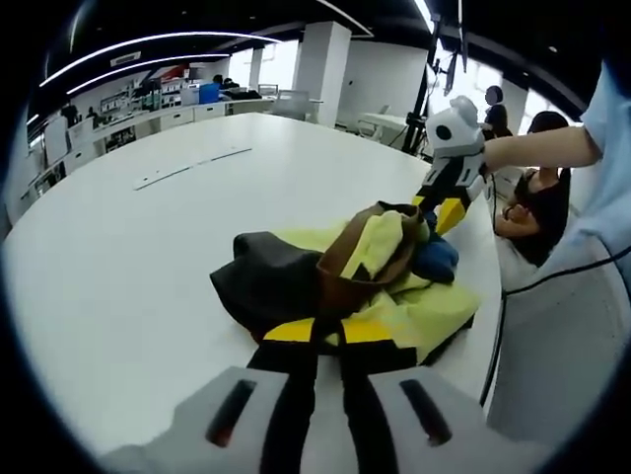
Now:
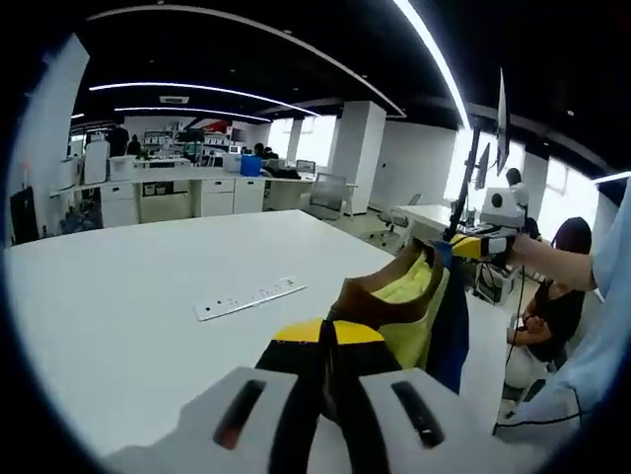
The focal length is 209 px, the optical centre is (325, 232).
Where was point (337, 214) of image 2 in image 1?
hidden
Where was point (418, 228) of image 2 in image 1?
[387, 133]
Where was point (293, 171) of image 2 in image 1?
[253, 92]
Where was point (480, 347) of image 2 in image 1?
hidden
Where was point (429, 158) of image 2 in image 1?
[398, 75]
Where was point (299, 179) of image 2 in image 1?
[260, 98]
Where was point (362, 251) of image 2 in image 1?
[317, 129]
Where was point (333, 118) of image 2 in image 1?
[295, 42]
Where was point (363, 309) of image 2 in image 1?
moved
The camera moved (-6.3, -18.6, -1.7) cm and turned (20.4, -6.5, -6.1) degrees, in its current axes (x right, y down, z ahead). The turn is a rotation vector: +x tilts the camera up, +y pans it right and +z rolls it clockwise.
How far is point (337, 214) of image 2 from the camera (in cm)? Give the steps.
In image 1: hidden, so can't triangulate
Depth by eye ≈ 273.8 cm
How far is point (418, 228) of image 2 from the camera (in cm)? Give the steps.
In image 1: (387, 133)
Lens distortion: too large to triangulate
Depth by eye ≈ 230.2 cm
